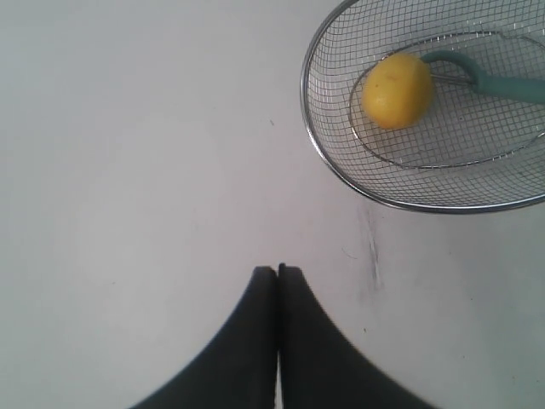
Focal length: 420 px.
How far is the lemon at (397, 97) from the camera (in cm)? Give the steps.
Real span ≈ 6.1 cm
Edges: (397, 54), (397, 128)
Apparent span = 128 - 54 = 74 px
Distance from the camera = focal length * real span / apparent span = 420 * 6.1 / 74 = 34.6 cm
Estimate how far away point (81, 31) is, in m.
0.411
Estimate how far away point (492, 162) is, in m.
0.391
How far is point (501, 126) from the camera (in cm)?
39.3
